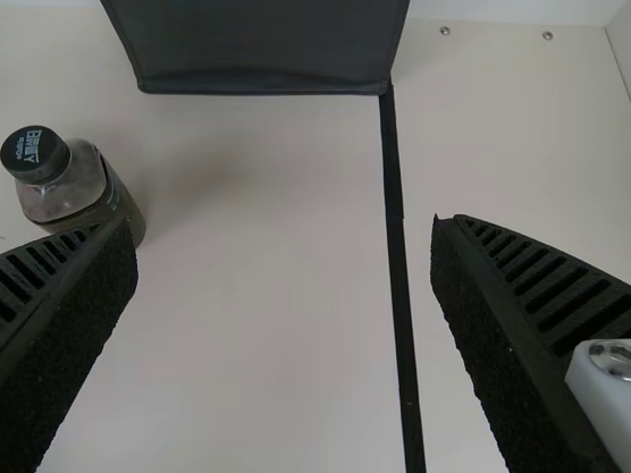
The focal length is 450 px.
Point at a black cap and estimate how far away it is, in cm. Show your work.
Pixel: (35, 155)
Endpoints: (13, 134), (56, 176)
Size in pixels = √((56 − 13)² + (176 − 134)²) = 60 px
Actual size ≈ 4.0 cm
Distance from the camera = focal length × actual size / size in pixels = 450 × 4.0 / 60 = 30.0 cm
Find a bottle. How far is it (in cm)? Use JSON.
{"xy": [70, 188], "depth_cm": 32.7}
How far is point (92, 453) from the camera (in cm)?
36.8
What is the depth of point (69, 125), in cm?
50.3
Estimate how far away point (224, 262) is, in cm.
44.3
